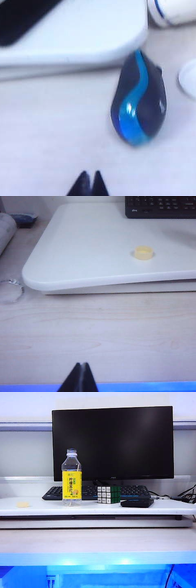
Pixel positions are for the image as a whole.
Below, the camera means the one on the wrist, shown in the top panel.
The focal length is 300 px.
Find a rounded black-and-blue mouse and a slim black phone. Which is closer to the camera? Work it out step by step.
Rounded black-and-blue mouse: pixel (138, 98), depth ≈ 25.0 cm
Slim black phone: pixel (19, 10), depth ≈ 38.4 cm
Depths: 25.0 < 38.4
Answer: rounded black-and-blue mouse
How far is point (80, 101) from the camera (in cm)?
33.2
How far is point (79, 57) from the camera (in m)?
0.315
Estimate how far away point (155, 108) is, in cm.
25.6
